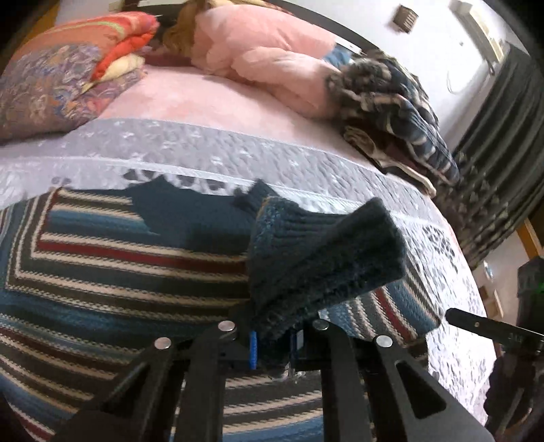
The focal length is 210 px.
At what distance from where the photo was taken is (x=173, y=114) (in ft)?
1.159

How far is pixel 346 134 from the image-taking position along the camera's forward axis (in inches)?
23.08

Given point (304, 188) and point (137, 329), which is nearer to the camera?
point (137, 329)

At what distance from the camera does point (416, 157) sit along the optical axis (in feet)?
1.687

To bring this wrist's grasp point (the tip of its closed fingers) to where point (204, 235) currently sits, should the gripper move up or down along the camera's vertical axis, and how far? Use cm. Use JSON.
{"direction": "up", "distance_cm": 3.0}

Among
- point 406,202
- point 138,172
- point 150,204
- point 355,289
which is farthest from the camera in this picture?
point 406,202

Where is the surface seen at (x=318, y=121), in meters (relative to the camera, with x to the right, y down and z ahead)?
(0.150, -0.353, 0.592)

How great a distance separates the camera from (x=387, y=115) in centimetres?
40.3

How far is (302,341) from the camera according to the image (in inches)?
2.90

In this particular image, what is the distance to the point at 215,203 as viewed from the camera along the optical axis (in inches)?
9.27

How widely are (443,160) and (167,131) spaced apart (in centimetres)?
84.4

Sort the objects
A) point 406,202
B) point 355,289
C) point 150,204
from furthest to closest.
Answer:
1. point 406,202
2. point 150,204
3. point 355,289

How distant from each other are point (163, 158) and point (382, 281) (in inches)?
11.93

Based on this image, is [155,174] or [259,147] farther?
[259,147]

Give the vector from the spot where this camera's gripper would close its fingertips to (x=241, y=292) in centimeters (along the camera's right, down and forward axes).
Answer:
(-2.7, 2.1, 5.3)

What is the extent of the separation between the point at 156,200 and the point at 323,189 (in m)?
0.262

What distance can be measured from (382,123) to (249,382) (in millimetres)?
589

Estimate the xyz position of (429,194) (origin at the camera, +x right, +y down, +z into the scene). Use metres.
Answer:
(0.632, -0.145, 0.648)

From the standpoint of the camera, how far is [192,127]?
0.340 metres

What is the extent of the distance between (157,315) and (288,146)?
0.378 m

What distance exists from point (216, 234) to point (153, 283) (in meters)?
0.082

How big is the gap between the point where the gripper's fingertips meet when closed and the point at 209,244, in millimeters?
95

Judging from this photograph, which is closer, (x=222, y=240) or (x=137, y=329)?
(x=137, y=329)

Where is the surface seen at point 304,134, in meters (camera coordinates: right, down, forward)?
(0.082, -0.241, 0.480)

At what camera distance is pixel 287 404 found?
0.424ft

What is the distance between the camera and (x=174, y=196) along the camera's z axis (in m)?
0.219

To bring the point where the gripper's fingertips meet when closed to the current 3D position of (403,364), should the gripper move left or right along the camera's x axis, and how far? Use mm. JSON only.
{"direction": "right", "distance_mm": 45}
